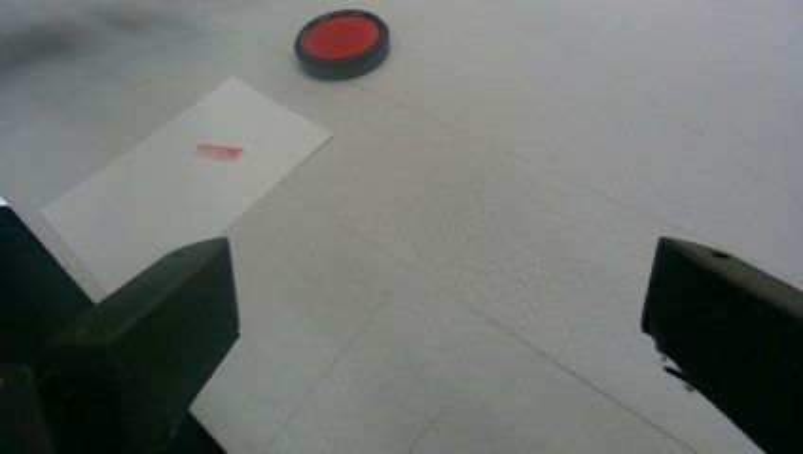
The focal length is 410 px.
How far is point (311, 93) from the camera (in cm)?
28.1
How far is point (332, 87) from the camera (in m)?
0.283
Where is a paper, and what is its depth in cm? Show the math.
Pixel: (160, 203)
Endpoints: (80, 257), (288, 112)
Apparent span = √((288 - 80)² + (257 - 112)²) = 254 px
Physical span ≈ 14.5 cm
Depth = focal length × physical span / apparent span = 410 × 14.5 / 254 = 23.4 cm
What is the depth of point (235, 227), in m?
0.224
